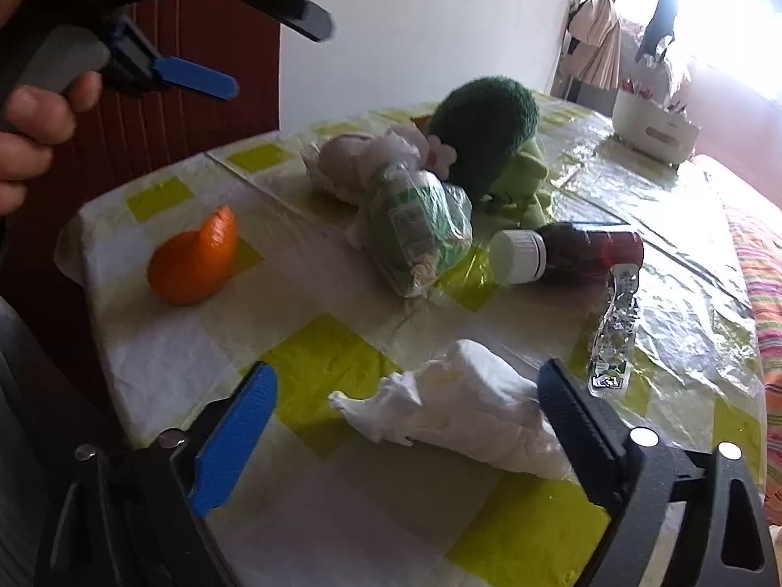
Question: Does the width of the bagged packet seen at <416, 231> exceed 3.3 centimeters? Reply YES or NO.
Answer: YES.

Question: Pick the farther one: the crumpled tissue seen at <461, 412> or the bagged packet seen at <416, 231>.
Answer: bagged packet

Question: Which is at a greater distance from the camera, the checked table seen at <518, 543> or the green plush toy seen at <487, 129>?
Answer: green plush toy

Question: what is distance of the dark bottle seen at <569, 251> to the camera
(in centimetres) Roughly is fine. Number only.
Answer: 19

